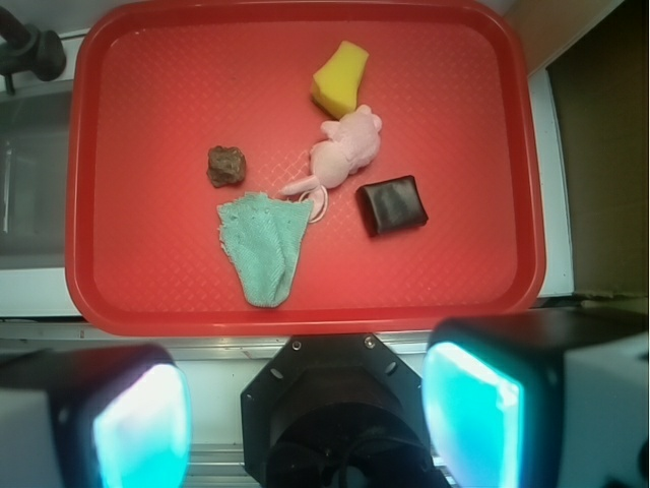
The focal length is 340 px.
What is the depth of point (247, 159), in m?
0.29
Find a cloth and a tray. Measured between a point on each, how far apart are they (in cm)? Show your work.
Cloth: pixel (262, 245), depth ≈ 26.5 cm
Tray: pixel (143, 122), depth ≈ 28.6 cm
Offset in the image plane ≈ 15.3 cm
Depth offset = 28.6 - 26.5 = 2.1 cm
Straight-line distance = √(offset in the image plane² + depth offset²) = √(15.3² + 2.1²) = 15.4 cm
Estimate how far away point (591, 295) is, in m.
0.28
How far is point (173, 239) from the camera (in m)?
0.28
